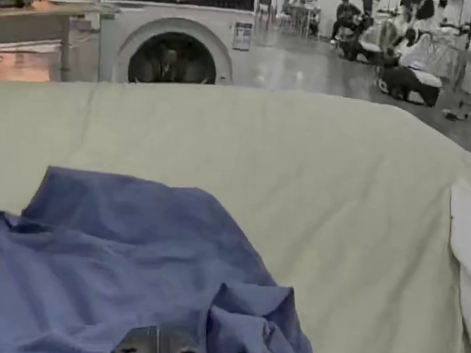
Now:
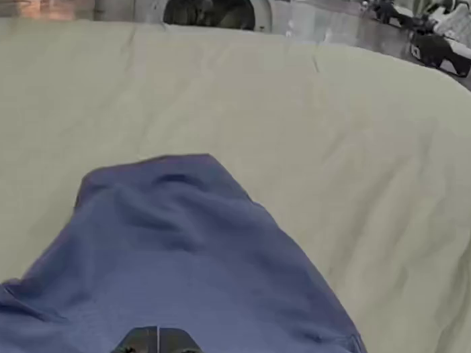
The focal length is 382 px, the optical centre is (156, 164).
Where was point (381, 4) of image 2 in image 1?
[348, 41]
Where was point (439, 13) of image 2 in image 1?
[404, 46]
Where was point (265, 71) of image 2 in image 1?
[214, 125]
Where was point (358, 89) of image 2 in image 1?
[306, 135]
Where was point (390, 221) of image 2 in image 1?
[322, 262]
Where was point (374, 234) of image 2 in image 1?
[305, 275]
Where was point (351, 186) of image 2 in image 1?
[286, 231]
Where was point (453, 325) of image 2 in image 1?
out of view
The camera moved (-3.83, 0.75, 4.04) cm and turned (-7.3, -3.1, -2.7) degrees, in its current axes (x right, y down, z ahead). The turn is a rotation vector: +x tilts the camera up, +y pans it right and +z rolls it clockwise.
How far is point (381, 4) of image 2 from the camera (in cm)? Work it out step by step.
In image 1: (348, 41)
Lens distortion: too large to triangulate
Depth ≈ 551.6 cm
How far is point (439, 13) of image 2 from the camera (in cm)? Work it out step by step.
In image 1: (404, 46)
Lens distortion: too large to triangulate
Depth ≈ 325.3 cm
